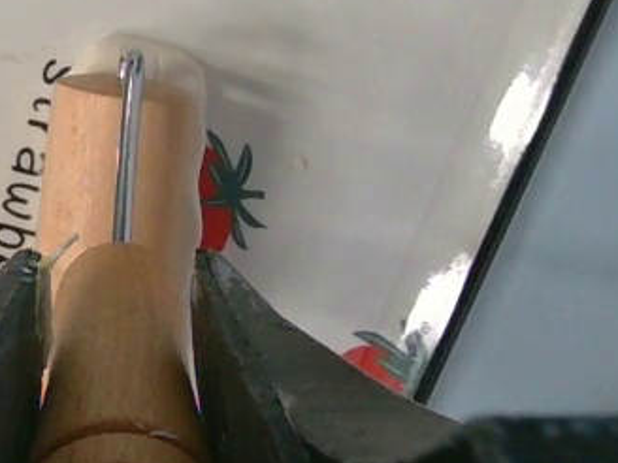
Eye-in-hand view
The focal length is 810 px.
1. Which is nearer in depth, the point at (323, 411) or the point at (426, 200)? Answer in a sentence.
The point at (323, 411) is nearer the lens.
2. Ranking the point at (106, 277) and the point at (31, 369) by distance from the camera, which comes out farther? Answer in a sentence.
That would be the point at (106, 277).
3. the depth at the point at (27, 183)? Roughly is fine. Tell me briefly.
Roughly 253 mm from the viewpoint.
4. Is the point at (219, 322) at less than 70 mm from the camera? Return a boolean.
False
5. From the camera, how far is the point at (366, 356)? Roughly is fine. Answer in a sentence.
Its depth is about 319 mm.
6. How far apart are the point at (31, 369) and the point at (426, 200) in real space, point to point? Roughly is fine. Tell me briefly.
About 208 mm, straight-line.
